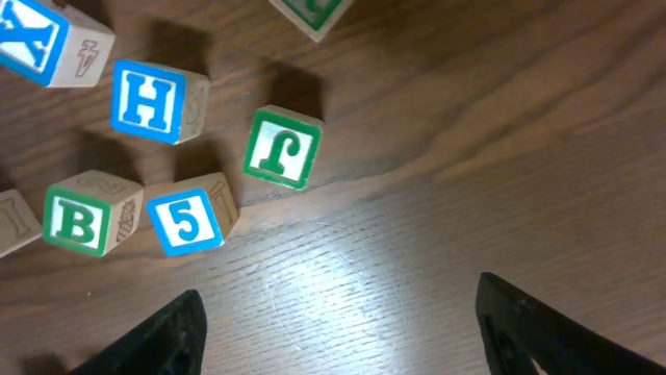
- What's the distance from my viewpoint to the surface at (370, 144) (inches)?
- 7.1 in
- how far past the surface at (133, 113) is the surface at (130, 231), depth-wise
(Unit: inches)
- 1.7 in
- Depth of the surface at (608, 314) from the viewer (inches)?
- 8.3 in
- How far into the scene is the surface at (302, 316), counting from the camera (inches)?
- 8.3 in
- The surface at (521, 322) is how far from the camera (inches)?
- 2.8 in
